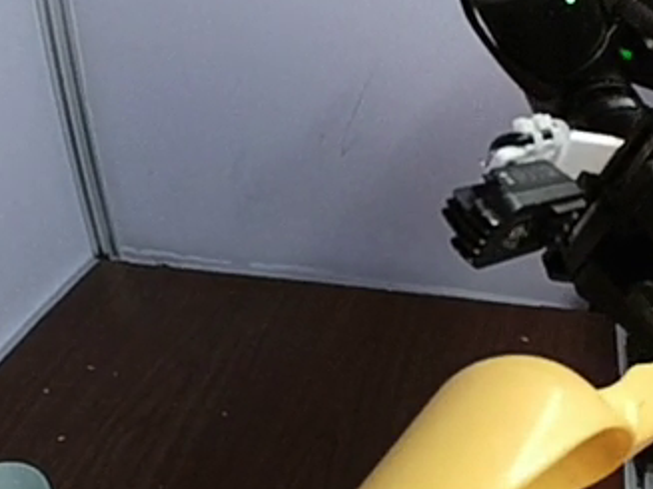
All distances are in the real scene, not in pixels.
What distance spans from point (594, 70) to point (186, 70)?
62.4 cm

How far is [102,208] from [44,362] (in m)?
0.295

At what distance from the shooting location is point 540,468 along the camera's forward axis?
149 mm

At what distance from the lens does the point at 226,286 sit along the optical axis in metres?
0.855

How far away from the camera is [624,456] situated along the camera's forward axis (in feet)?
0.599

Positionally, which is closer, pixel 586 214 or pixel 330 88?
pixel 586 214

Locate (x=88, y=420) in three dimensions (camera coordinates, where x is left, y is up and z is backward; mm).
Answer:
(248, -177, -652)

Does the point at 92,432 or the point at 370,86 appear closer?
the point at 92,432

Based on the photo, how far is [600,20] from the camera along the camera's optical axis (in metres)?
0.293

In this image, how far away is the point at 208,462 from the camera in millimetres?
593

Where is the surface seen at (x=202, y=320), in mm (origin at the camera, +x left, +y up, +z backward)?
(148, -89, -793)

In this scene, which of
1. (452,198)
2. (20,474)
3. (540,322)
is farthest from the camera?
(540,322)

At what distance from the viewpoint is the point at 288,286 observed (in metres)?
0.845

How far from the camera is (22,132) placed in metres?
0.815

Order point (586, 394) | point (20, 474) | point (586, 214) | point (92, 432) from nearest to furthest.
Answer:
point (586, 394), point (586, 214), point (20, 474), point (92, 432)

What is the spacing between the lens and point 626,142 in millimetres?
270

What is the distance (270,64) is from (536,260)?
0.395 meters

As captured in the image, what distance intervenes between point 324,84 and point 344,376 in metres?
0.341

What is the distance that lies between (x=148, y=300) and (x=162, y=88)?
276mm

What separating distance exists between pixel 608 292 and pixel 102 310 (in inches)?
27.20

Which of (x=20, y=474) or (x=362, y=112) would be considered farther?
(x=362, y=112)

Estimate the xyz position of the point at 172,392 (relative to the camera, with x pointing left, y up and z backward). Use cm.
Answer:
(16.2, -15.3, -68.2)

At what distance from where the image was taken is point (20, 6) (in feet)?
2.570
